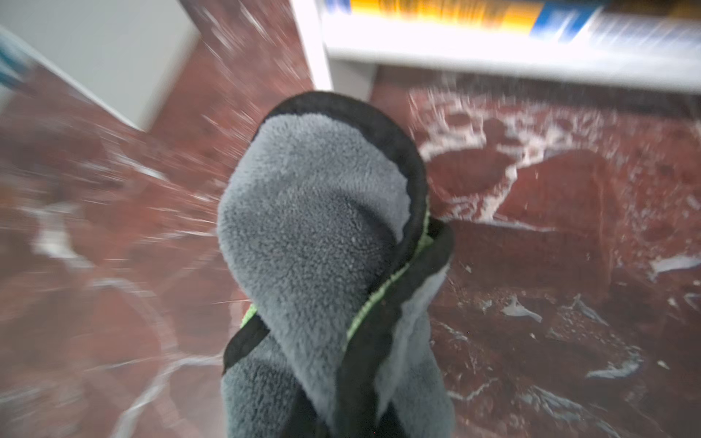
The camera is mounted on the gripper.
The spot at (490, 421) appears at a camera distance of 16 cm.
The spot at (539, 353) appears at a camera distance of 17 cm.
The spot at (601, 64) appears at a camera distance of 9 cm.
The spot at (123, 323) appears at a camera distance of 21 cm.
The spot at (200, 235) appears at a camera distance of 23 cm.
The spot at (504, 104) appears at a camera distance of 23 cm.
